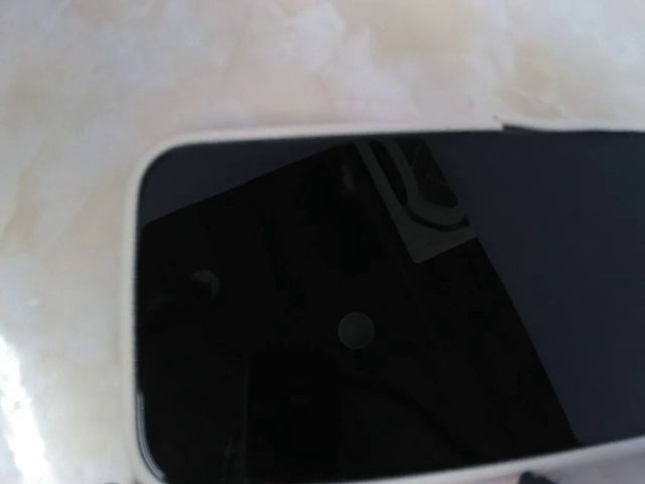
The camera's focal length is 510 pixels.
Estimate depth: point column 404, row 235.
10.7 cm

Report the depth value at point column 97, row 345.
10.4 cm

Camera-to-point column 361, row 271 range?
10.5 cm

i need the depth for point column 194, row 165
11.0 cm

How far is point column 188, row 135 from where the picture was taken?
11.2 cm

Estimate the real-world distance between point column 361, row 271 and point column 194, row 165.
4.3 cm

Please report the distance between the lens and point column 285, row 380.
9.8 cm

